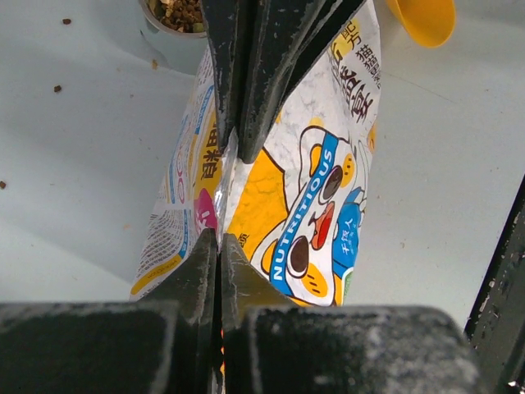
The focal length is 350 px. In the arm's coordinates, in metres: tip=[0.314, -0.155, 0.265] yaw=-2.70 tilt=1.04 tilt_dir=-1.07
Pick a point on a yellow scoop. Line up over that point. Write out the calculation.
Yellow scoop: at (431, 26)
Spot straight below the gripper: (242, 247)
Offset right in the image ≈ 0.207 m
Offset up in the image ≈ 0.235 m
Image right, in the arm's axes = (cos(yaw), sin(yaw)) = (cos(-2.70), sin(-2.70)) = (-0.904, -0.427)
Image up, in the arm's axes = (-sin(yaw), cos(yaw)) = (0.427, -0.904)
Move = offset right * image right + offset up * image up = 0.207 * (-0.904, -0.427) + 0.235 * (0.427, -0.904) = (-0.087, -0.301) m
Goal = tip + move = (0.314, -0.155) + (-0.087, -0.301) = (0.227, -0.456) m
Distance to move = sqrt((-0.087)^2 + (-0.301)^2) = 0.313 m
Lined up before the move (within 0.02 m)? 0.313 >= 0.02, so no
